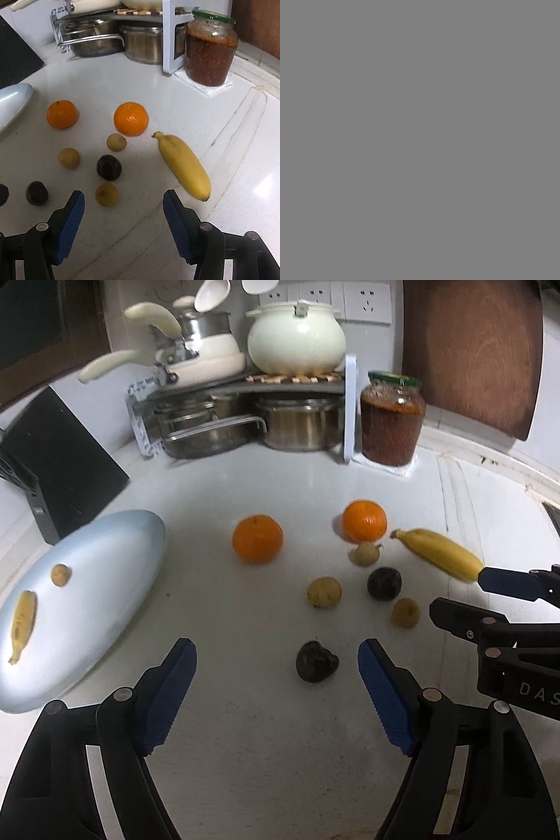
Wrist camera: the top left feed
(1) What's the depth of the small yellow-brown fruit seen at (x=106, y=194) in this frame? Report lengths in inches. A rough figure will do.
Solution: 6 in or so.
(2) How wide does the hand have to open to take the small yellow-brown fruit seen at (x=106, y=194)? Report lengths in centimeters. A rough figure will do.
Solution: Best guess: 2 cm.
